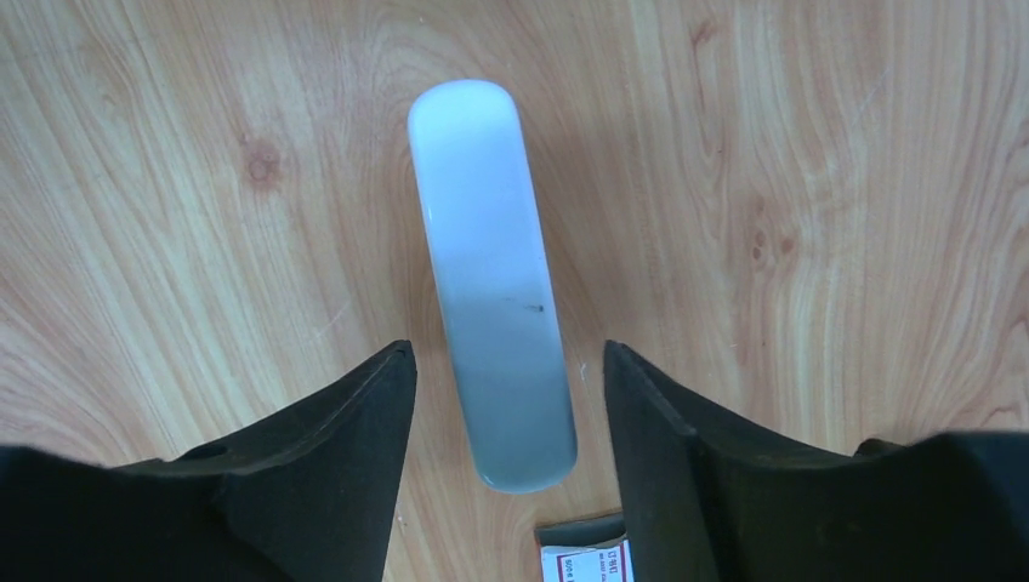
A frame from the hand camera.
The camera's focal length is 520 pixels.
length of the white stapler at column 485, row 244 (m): 0.100
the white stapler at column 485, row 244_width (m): 0.027
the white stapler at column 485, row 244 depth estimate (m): 0.122
